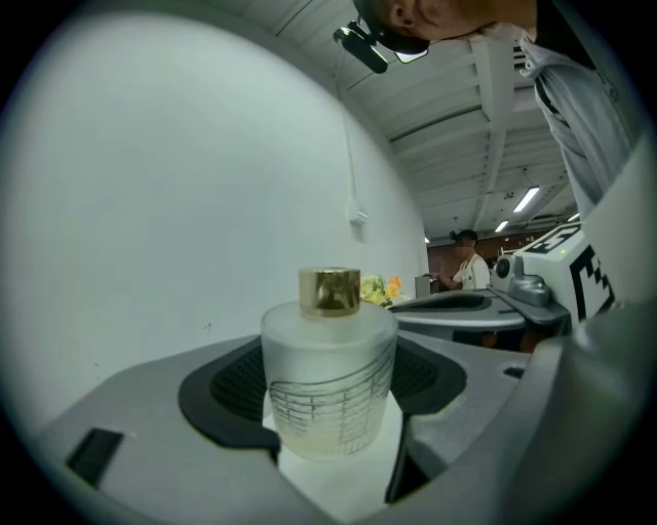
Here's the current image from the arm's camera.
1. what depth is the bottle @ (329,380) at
It's 54 mm away.
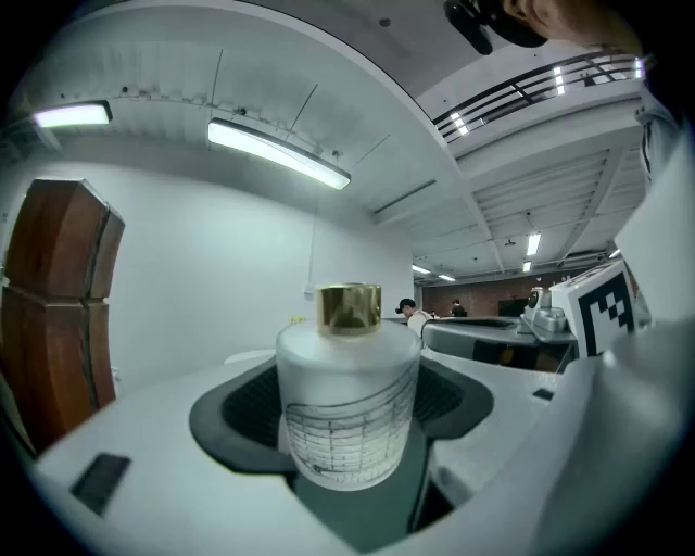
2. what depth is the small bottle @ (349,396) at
It's 64 mm away.
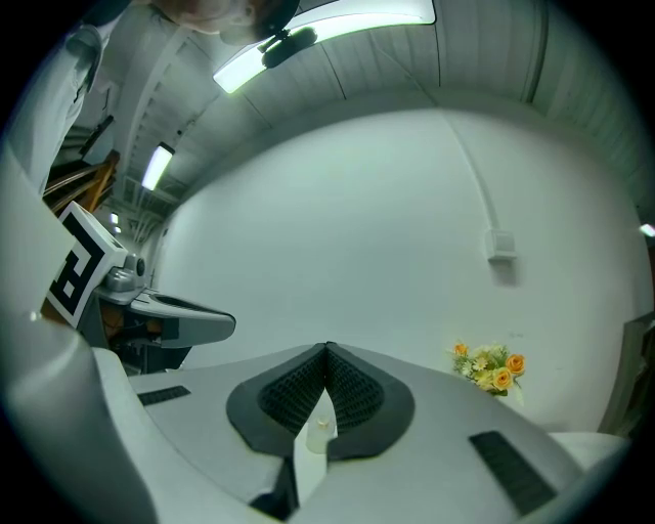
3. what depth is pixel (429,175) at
It's 477 mm away.
